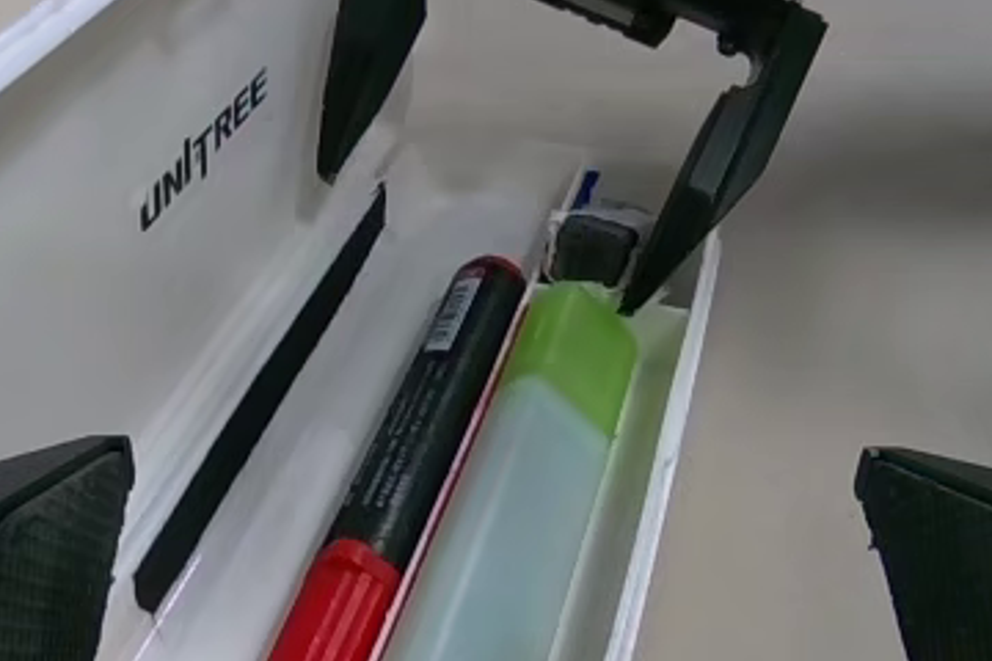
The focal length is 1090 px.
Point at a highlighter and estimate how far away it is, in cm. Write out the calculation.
Pixel: (519, 546)
Endpoints: (448, 511), (576, 563)
Apparent size = √((576 - 448)² + (563 - 511)²) = 138 px
Physical size ≈ 2.5 cm
Distance from the camera = focal length × physical size / apparent size = 1090 × 2.5 / 138 = 19.7 cm
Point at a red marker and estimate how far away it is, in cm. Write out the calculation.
Pixel: (403, 491)
Endpoints: (354, 481), (430, 514)
Apparent size = √((430 - 354)² + (514 - 481)²) = 83 px
Physical size ≈ 1.5 cm
Distance from the camera = focal length × physical size / apparent size = 1090 × 1.5 / 83 = 19.7 cm
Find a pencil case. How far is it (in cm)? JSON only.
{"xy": [45, 216], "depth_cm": 15.7}
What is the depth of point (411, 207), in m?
0.29
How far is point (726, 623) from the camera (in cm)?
19.8
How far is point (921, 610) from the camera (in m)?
0.09
